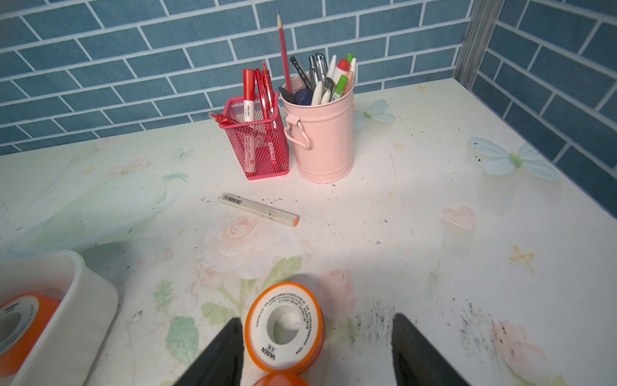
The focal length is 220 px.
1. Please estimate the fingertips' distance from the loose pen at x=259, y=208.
0.234 m
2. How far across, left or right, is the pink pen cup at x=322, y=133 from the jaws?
0.012 m right
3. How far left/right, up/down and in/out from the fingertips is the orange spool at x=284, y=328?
0.029 m left; 0.119 m down; 0.080 m forward
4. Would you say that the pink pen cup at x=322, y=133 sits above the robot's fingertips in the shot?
yes
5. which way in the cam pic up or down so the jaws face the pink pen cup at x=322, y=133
up
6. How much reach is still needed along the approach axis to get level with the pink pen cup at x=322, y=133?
0.217 m
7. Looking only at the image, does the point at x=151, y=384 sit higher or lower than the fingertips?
lower
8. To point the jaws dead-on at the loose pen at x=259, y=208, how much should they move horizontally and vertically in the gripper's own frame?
0.078 m left; 0.063 m down
